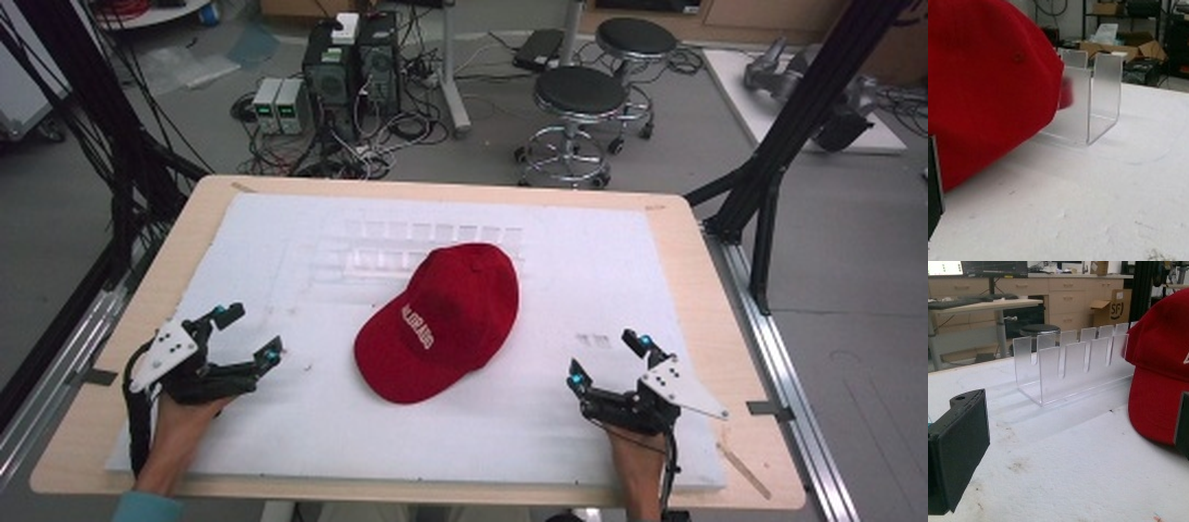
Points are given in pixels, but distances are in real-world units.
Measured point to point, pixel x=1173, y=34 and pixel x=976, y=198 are 2.898 metres apart.
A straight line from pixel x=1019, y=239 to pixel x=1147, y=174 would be 0.110 metres long.
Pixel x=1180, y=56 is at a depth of 2.838 metres.
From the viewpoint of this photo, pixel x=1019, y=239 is 0.190 metres away.
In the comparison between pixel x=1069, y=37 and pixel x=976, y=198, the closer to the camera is pixel x=976, y=198.
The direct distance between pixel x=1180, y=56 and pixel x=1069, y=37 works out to 1.098 metres.
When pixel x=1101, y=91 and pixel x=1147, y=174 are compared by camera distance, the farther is pixel x=1101, y=91.
